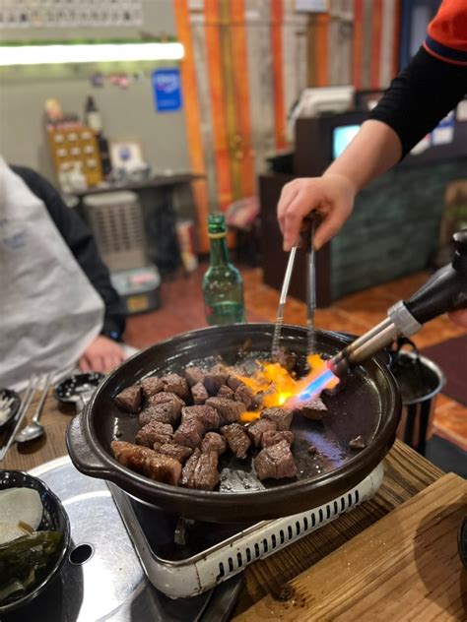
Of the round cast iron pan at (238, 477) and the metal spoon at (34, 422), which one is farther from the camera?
The metal spoon
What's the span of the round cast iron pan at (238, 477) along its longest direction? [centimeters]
Approx. 33.7 cm
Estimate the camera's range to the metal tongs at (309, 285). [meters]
Approx. 0.853 m
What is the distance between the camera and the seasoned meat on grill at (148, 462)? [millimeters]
Approx. 643 mm
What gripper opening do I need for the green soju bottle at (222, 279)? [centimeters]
Approx. 5.8 cm
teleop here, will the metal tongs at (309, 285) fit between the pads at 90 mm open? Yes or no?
Yes
